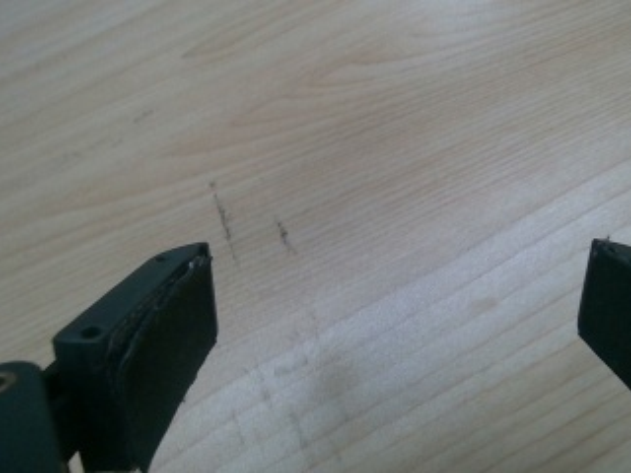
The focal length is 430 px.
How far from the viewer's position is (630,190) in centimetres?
14.6

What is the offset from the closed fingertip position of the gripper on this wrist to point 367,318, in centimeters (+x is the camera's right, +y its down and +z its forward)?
(-0.1, 2.2, 4.0)

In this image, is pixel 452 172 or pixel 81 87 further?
pixel 81 87

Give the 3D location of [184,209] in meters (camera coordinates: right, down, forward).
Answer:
(-0.056, -0.011, 0.189)

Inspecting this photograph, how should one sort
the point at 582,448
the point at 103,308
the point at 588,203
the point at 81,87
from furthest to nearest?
the point at 81,87
the point at 588,203
the point at 582,448
the point at 103,308

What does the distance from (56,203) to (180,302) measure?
0.515 ft

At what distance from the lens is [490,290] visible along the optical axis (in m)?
0.14

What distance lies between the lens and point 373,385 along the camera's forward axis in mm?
143

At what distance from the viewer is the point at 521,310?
0.458ft

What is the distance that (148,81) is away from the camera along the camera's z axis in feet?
0.74

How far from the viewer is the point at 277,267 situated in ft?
0.55

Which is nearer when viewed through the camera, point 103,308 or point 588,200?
point 103,308

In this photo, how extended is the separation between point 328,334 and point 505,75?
0.13 metres

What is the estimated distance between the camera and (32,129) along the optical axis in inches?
9.06

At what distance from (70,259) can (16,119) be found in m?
0.10

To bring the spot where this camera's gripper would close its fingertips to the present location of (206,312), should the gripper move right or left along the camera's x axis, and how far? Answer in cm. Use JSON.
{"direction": "left", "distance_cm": 4.3}

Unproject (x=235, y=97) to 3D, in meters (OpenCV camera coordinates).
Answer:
(-0.037, -0.066, 0.207)

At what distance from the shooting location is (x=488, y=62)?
0.597 feet

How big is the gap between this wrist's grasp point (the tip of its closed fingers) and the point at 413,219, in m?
0.06

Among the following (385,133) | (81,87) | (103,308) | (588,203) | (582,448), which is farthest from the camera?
(81,87)

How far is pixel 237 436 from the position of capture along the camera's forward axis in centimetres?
14.7

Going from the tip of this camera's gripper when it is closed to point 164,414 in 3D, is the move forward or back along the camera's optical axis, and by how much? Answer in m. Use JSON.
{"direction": "back", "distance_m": 0.034}

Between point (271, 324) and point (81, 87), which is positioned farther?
point (81, 87)

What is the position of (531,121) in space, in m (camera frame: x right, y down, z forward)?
(0.088, -0.047, 0.166)

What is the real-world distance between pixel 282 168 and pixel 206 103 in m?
0.06

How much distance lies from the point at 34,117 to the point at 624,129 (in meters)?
0.28
